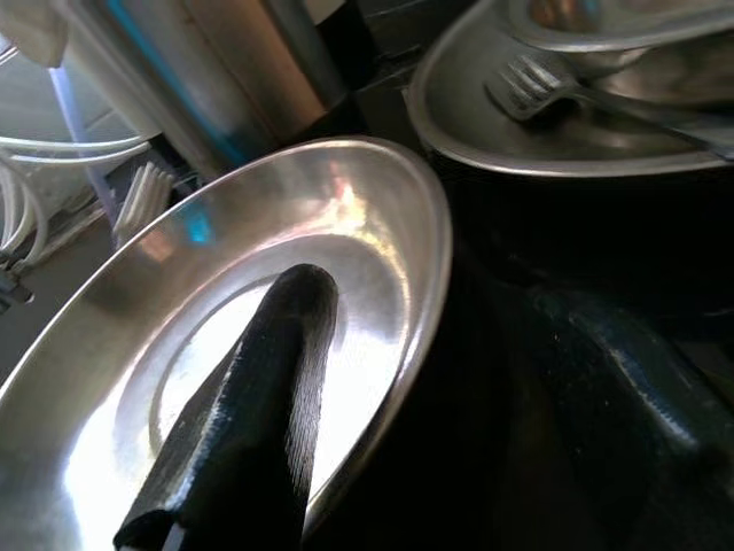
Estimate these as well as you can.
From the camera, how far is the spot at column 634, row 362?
2.5 in
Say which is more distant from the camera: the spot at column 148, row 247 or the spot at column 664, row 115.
The spot at column 148, row 247
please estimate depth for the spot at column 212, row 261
8.8 in
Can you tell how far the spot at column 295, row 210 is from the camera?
8.2 in
